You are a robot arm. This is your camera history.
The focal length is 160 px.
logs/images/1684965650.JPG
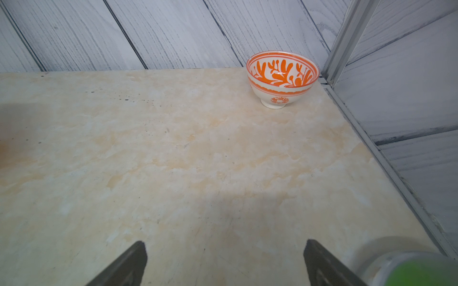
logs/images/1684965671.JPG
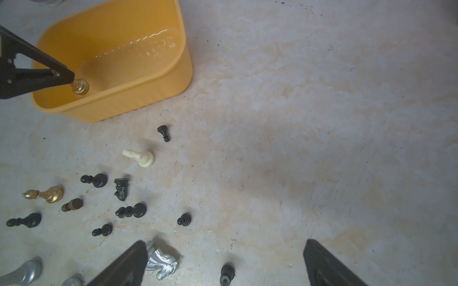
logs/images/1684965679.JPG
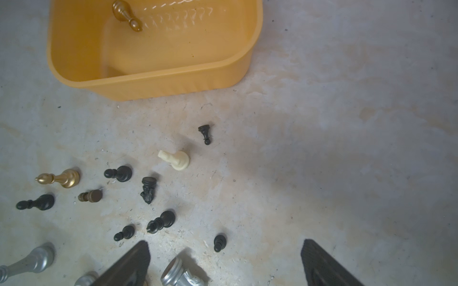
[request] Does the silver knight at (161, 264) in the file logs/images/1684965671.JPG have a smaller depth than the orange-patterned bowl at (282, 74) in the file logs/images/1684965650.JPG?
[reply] Yes
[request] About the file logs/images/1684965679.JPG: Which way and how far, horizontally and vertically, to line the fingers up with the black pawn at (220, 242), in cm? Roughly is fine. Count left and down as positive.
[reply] [1, 9]
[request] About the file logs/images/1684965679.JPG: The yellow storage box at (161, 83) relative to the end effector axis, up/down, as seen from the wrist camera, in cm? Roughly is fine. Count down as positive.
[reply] -7
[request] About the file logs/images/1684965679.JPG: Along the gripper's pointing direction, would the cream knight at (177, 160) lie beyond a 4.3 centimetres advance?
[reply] Yes
